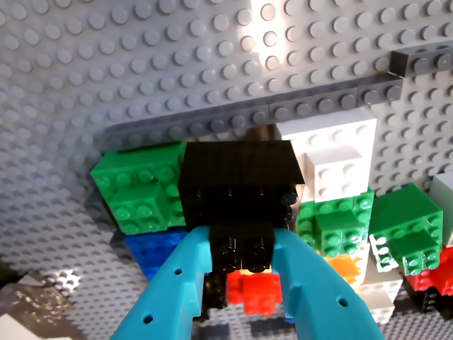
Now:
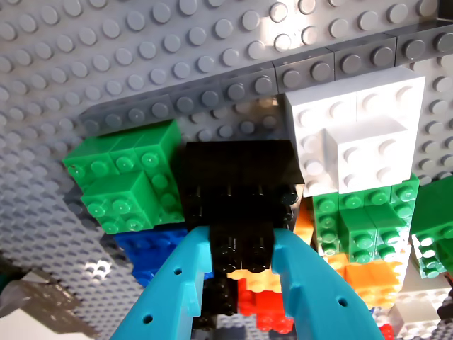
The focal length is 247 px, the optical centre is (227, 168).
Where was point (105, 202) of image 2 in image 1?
[129, 207]
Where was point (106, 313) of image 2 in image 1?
[96, 315]
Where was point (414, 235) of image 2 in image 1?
[371, 235]
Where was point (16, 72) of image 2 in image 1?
[47, 94]
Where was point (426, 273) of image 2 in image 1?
[382, 267]
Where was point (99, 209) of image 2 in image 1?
[125, 213]
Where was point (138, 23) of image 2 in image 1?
[161, 63]
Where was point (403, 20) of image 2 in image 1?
[364, 73]
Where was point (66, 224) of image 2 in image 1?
[70, 228]
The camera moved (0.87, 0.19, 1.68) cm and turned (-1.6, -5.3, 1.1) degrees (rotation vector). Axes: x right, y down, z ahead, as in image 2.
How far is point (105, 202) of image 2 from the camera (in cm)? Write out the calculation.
In image 1: (129, 207)
Lens distortion: small
Without the rotation = (129, 207) rotated by (1.6, 5.3, -1.1) degrees = (156, 200)
Parallax in x = 156 - 105 = 51 px
Pixels from centre = 156 - 227 = -71 px
Depth = (focal length * move right - pixels from centre * move ahead) / parallax = (247 * 0.87 - (-71) * 1.68) / 51 = (214.89 - (-119.28)) / 51 = 334.17 / 51 = 6.6 cm
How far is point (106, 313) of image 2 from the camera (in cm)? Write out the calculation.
In image 1: (96, 315)
Lens distortion: small
Without the rotation = (96, 315) rotated by (1.6, 5.3, -1.1) degrees = (128, 302)
Parallax in x = 128 - 106 = 22 px
Pixels from centre = 128 - 227 = -99 px
Depth = (focal length * move right - pixels from centre * move ahead) / parallax = (247 * 0.87 - (-99) * 1.68) / 22 = (214.89 - (-166.32)) / 22 = 381.21 / 22 = 17.3 cm
